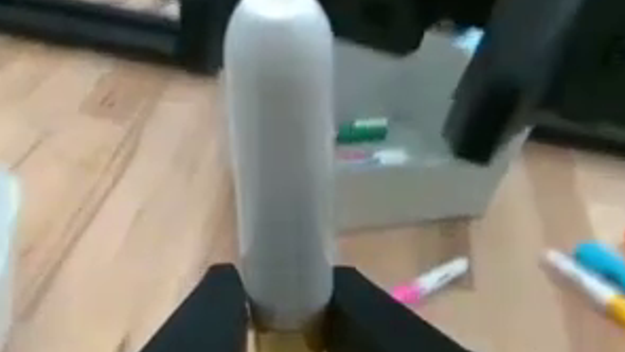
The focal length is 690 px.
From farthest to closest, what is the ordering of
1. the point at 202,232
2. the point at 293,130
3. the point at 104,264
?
the point at 202,232 > the point at 104,264 > the point at 293,130

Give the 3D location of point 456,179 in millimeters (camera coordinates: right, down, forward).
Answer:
(94, 2, 471)

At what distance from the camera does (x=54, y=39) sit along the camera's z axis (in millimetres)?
623

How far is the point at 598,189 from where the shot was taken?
0.57m

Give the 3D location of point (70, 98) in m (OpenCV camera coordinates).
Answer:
(-0.201, -0.064, 0.551)

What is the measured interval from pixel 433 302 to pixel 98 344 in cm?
20.0

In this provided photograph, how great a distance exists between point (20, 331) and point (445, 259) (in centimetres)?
26.8

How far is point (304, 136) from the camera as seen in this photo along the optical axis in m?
0.08

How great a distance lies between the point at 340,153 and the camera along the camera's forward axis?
1.777 ft

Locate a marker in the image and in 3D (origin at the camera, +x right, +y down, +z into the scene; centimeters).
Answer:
[280,113], at (-0.4, -0.7, 7.9)

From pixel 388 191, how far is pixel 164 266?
0.499 feet

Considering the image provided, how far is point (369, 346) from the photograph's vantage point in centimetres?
8.1

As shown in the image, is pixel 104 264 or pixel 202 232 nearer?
pixel 104 264

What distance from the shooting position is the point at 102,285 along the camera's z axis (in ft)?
1.26

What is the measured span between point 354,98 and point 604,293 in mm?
241

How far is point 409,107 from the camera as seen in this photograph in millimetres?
587

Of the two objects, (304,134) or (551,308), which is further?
(551,308)

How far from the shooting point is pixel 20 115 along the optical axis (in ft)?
1.69
